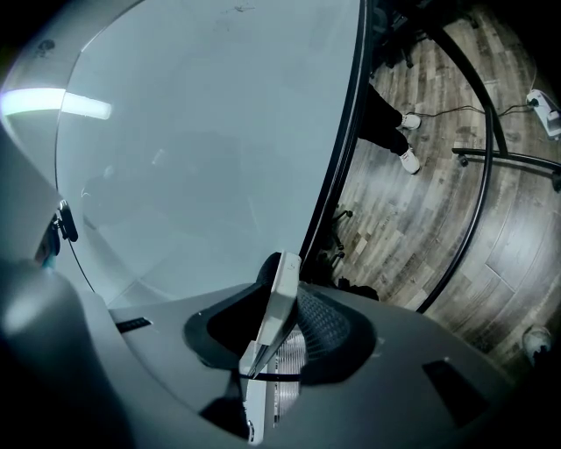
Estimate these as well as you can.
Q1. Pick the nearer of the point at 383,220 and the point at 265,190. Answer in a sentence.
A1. The nearer one is the point at 265,190.

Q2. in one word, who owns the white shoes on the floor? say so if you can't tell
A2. unknown

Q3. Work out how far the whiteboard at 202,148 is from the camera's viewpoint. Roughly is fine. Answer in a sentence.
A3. Its depth is about 10cm.

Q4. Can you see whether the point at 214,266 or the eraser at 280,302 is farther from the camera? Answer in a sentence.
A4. My answer is the point at 214,266.

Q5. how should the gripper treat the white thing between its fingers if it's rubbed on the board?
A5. grip it firmly, press lightly

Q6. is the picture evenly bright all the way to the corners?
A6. no, the corners fade to black while the middle is lit well enough to see.

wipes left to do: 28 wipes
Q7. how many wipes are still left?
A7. there are 28 wipes left.

